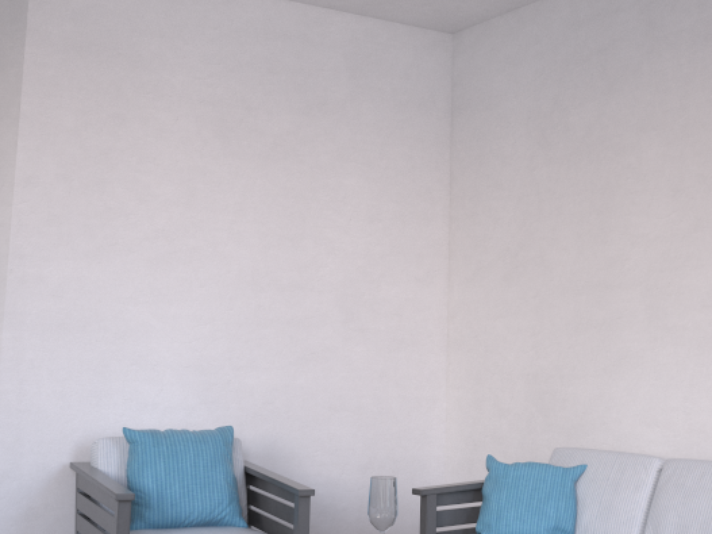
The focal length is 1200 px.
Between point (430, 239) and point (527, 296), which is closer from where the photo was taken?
point (527, 296)

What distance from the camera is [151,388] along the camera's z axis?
551cm

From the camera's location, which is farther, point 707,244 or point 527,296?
point 527,296

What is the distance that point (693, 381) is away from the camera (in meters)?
4.82

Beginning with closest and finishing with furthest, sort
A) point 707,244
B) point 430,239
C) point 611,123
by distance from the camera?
point 707,244 → point 611,123 → point 430,239

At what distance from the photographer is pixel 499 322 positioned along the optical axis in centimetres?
596

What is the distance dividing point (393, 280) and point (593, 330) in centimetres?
123

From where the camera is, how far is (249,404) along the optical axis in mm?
5743

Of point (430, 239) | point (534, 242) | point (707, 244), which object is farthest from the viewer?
point (430, 239)

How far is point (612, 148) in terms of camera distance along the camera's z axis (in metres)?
5.31

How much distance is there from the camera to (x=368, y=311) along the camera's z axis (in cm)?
610

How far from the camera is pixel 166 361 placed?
18.2 feet

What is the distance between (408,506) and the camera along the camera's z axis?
20.2 feet

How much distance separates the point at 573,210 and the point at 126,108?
212 centimetres

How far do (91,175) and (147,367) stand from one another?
902mm

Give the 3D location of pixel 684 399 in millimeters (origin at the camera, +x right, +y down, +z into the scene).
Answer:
(1328, 534, 4856)

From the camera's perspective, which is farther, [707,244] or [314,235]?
[314,235]

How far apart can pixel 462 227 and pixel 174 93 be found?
5.47ft

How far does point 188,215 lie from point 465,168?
1.53 metres

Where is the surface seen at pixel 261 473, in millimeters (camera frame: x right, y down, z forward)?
(-401, 877, 5217)

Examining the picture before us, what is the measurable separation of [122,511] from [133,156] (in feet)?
5.63

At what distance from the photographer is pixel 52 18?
17.6ft

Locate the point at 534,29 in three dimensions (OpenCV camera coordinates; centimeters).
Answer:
(89, -118, 585)
